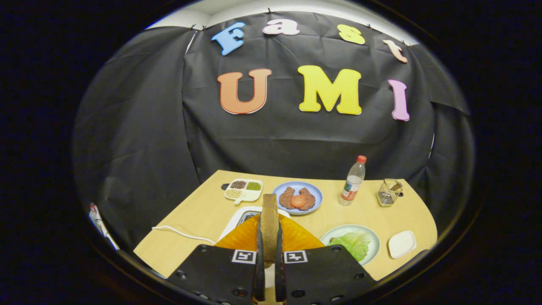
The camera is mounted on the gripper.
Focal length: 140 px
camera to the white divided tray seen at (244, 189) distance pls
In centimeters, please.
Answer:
about 54.8 cm
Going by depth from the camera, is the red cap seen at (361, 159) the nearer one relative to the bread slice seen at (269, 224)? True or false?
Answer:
false
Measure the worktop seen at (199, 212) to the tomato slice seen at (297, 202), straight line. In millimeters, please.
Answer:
about 374 mm
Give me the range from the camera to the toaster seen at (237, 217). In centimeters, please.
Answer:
about 24.2 cm
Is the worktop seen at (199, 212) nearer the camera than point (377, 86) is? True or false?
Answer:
true
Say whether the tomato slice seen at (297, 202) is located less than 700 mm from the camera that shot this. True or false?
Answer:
true
